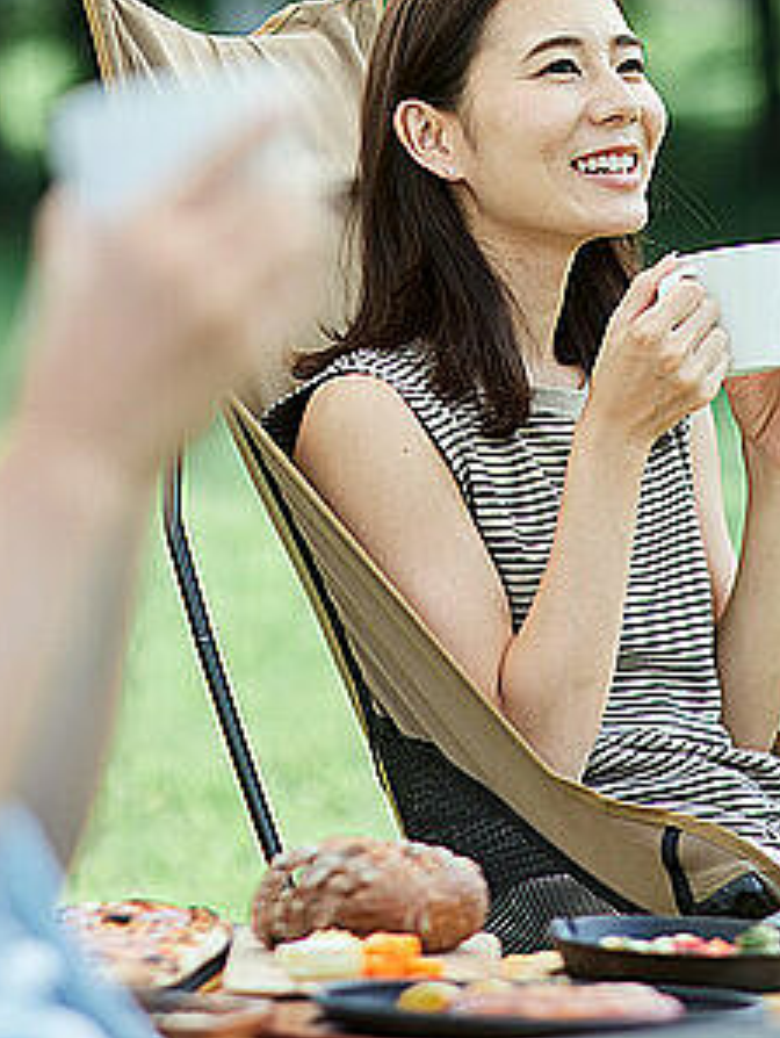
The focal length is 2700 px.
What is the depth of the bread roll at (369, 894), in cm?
209.8
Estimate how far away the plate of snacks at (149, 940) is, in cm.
207.6
